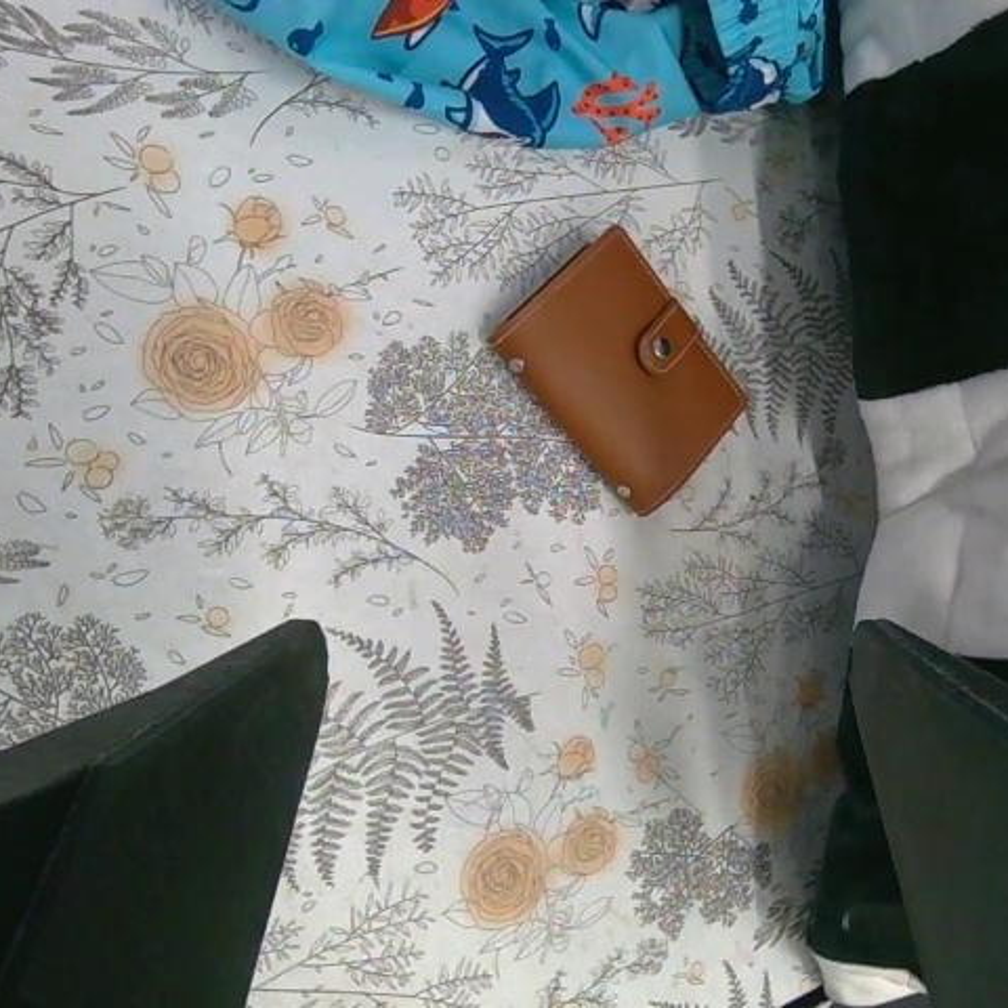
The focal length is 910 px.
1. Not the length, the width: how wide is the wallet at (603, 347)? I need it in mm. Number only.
105
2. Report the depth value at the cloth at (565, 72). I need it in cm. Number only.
38.8
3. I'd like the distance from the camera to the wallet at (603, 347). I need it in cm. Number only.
38.5
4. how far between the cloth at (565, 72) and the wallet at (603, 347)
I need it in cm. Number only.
12.1
